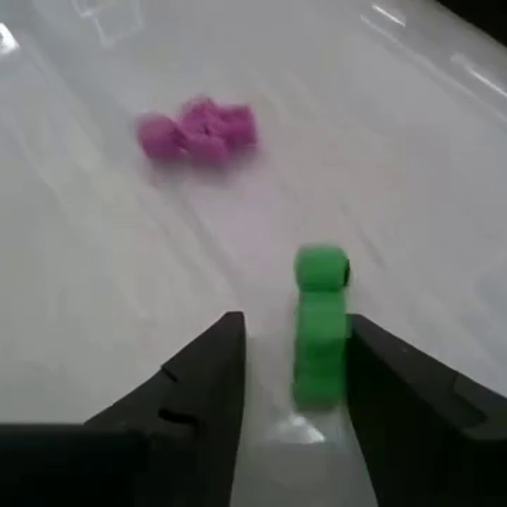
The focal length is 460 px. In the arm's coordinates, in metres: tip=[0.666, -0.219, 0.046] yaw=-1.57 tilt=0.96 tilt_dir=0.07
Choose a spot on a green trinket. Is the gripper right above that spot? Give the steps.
Green trinket: at (321, 323)
Where the gripper would land: (294, 334)
Error right in the image ≈ 0.007 m
Error up in the image ≈ 0.002 m
Image right, in the arm's axes = (cos(yaw), sin(yaw)) = (cos(-1.57), sin(-1.57)) = (0.001, -1.000)
Image up, in the arm's axes = (-sin(yaw), cos(yaw)) = (1.000, 0.001)
Move = error right × image right + error up × image up = 0.007 × (0.001, -1.000) + 0.002 × (1.000, 0.001) = (0.002, -0.007) m
New position = tip + move = (0.666, -0.219) + (0.002, -0.007) = (0.668, -0.226) m
Distance to move = √(0.002² + (-0.007)²) = 0.007 m
Lined up (within 0.02 m)? 0.007 < 0.02, so yes
